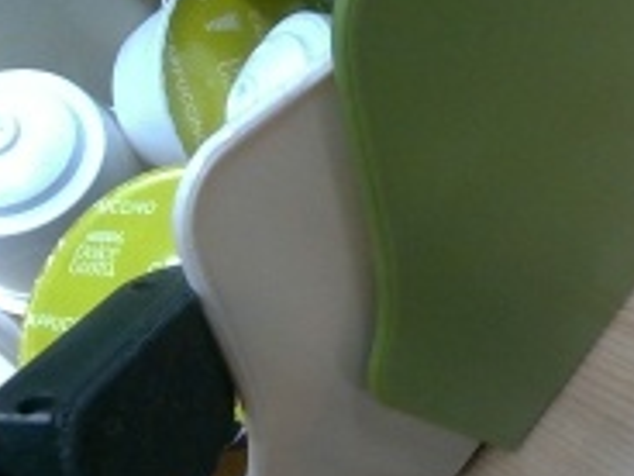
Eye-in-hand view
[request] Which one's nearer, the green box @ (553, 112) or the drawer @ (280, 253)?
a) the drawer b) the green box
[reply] a
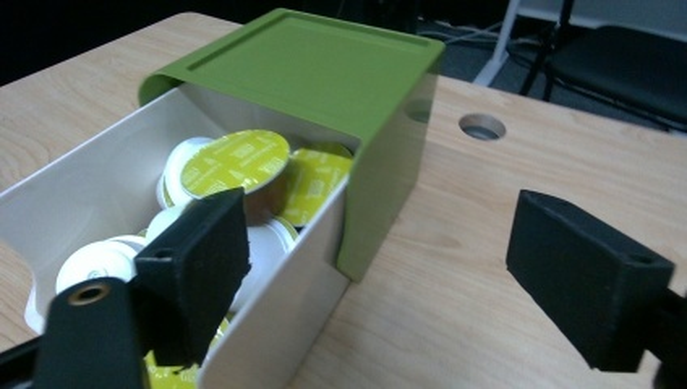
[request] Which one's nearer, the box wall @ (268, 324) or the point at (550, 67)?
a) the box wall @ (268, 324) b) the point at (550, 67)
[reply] a
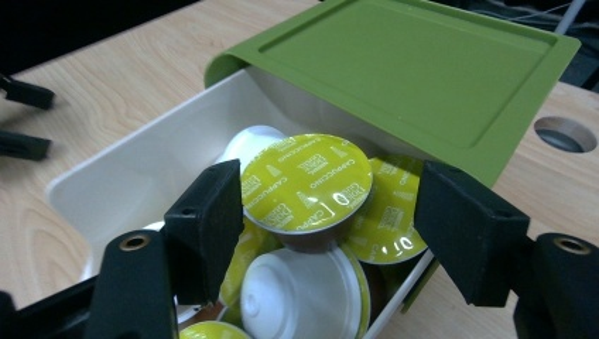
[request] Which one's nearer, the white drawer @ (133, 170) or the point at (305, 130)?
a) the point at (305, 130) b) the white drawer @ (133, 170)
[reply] b
